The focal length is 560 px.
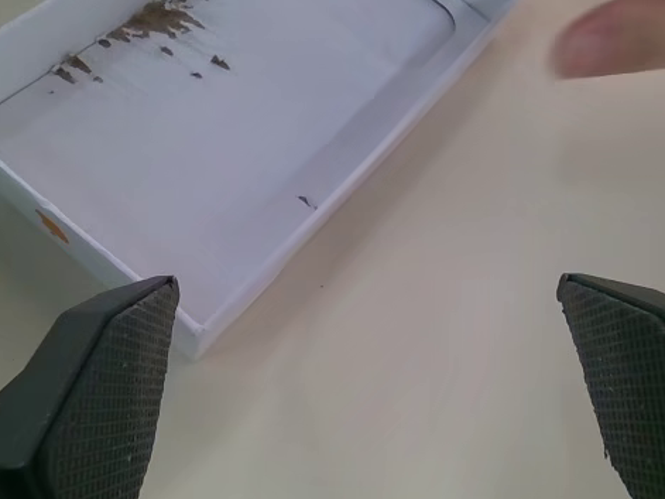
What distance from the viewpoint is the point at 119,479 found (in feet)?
0.238

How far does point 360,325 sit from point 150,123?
104 millimetres

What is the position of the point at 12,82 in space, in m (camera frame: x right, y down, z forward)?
(-0.106, -0.055, 0.181)

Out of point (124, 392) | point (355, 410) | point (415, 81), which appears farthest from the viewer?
point (415, 81)

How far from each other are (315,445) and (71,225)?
9.6 cm

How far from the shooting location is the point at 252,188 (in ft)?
0.662

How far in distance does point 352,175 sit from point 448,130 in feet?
0.223

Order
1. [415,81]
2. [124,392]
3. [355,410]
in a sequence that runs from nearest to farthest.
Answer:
[124,392]
[355,410]
[415,81]

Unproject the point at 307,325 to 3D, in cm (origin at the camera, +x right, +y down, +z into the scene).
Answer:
(-0.9, 2.6, 18.6)

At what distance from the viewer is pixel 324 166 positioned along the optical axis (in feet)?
0.703

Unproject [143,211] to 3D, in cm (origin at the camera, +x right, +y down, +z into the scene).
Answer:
(-6.4, -1.3, 18.6)

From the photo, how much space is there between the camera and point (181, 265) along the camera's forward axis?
18.2cm

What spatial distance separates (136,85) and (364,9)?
0.378 feet

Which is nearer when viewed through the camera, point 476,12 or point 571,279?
point 571,279

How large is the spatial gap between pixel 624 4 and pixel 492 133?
10.2 centimetres

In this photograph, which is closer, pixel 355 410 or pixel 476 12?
pixel 355 410

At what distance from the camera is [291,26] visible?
0.786ft

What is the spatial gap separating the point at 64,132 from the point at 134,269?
5.5 cm

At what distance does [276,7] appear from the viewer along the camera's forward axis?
241 millimetres

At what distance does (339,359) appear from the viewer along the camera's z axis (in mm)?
185

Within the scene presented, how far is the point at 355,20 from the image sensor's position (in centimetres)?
25.4

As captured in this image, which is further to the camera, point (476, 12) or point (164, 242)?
point (476, 12)

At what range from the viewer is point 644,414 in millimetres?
77
